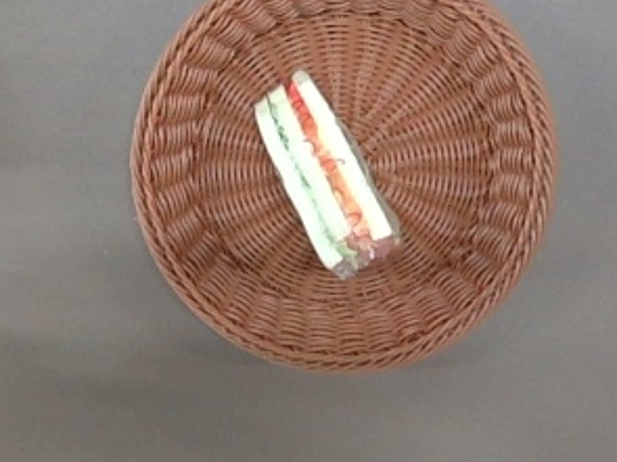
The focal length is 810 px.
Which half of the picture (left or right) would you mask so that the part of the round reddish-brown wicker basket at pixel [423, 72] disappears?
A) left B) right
B) right
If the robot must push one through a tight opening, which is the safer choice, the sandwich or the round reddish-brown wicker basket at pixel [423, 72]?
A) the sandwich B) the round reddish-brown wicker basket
A) the sandwich
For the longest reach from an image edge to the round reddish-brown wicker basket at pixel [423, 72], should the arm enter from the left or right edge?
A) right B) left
B) left
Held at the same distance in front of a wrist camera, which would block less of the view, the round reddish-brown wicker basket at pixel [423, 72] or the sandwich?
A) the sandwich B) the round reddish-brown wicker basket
A) the sandwich
